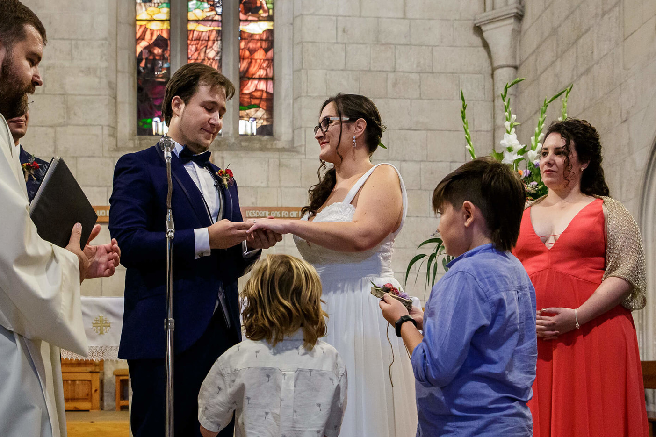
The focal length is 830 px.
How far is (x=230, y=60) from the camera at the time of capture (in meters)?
9.30

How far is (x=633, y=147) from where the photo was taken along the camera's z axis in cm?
609

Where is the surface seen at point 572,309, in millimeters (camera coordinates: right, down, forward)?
(913, 338, 3104)

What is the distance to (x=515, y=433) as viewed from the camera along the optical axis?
2.08 metres

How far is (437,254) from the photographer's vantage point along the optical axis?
5.30m

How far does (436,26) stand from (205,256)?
6920 millimetres

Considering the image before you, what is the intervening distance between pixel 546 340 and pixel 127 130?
22.2 ft

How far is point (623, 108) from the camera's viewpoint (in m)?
6.21

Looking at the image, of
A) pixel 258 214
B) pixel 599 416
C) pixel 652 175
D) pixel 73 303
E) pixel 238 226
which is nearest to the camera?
pixel 73 303

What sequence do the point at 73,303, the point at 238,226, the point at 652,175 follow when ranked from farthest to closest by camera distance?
the point at 652,175, the point at 238,226, the point at 73,303

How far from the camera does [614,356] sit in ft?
10.1

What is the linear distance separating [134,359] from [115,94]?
6.93m

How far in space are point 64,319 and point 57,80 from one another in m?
7.26

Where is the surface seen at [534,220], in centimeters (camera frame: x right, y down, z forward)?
(82, 1, 332)

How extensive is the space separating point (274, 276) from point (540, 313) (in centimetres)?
113

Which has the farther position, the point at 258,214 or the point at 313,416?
the point at 258,214

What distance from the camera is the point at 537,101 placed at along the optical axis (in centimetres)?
815

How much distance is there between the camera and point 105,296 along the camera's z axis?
7921mm

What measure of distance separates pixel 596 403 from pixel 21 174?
2.14m

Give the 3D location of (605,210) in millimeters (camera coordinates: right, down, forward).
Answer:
(1056, -30, 3156)

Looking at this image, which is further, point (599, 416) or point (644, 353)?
point (644, 353)

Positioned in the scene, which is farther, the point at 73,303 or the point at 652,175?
the point at 652,175

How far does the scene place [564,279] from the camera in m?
3.14
